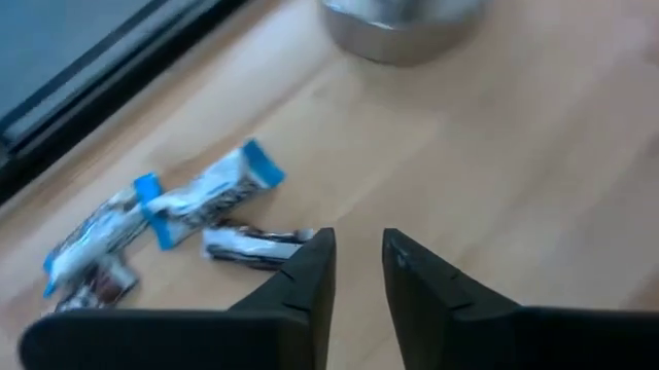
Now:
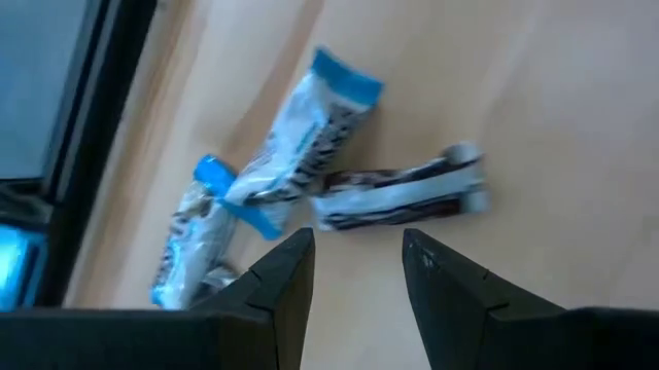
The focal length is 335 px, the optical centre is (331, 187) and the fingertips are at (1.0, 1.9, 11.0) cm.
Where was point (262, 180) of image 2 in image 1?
[177, 202]
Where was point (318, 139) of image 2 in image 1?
[226, 192]
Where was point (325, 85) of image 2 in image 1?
[246, 162]
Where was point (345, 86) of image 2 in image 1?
[260, 167]
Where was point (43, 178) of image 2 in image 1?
[16, 136]
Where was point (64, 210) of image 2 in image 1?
[16, 166]
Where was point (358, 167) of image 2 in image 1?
[246, 222]
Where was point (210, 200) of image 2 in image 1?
[134, 203]
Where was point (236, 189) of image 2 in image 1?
[156, 202]
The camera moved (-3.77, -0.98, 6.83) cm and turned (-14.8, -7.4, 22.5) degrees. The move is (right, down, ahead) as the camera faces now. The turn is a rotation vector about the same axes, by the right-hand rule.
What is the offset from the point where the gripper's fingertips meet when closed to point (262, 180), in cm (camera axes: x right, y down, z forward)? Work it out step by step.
In image 1: (177, 202)
Lens distortion: small
Corrected for the turn = (177, 202) rotated by (14.8, 7.4, -22.5) degrees = (226, 166)
Disparity in x = 226 − 262 = -36 px
Pixels from centre = 226 − 331 = -105 px
Depth = (focal length × move right − pixels from centre × move ahead) ÷ disparity = (335 × (-3.77) − (-105) × 6.83) ÷ (-36) = (-1262.95 − (-717.15)) ÷ (-36) = -545.8 ÷ (-36) = 15.2 cm
Right of the camera = (x − centre x) × depth ÷ focal length = (262 − 331) × 15.2 ÷ 335 = -3.1 cm
Down from the camera = (y − centre y) × depth ÷ focal length = (180 − 187) × 15.2 ÷ 335 = -0.3 cm
Offset = (right, down, depth) − fingertips = (-3.1, -0.3, 15.2) − (1.0, 1.9, 11.0) = (-4.1, -2.2, 4.2) cm
If I closed now, would that point be between the fingertips? no
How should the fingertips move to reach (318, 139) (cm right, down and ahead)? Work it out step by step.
In image 1: (226, 192)
Lens distortion: small
Corrected for the turn = (226, 192) rotated by (14.8, 7.4, -22.5) degrees = (263, 139)
Disparity in x = 263 − 318 = -55 px
Pixels from centre = 263 − 331 = -68 px
Depth = (focal length × move right − pixels from centre × move ahead) ÷ disparity = (335 × (-3.77) − (-68) × 6.83) ÷ (-55) = (-1262.95 − (-464.44)) ÷ (-55) = -798.51 ÷ (-55) = 14.5 cm
Right of the camera = (x − centre x) × depth ÷ focal length = (318 − 331) × 14.5 ÷ 335 = -0.6 cm
Down from the camera = (y − centre y) × depth ÷ focal length = (139 − 187) × 14.5 ÷ 335 = -2.1 cm
Offset = (right, down, depth) − fingertips = (-0.6, -2.1, 14.5) − (1.0, 1.9, 11.0) = (-1.6, -4.0, 3.5) cm
If I closed now, would that point be between the fingertips? no
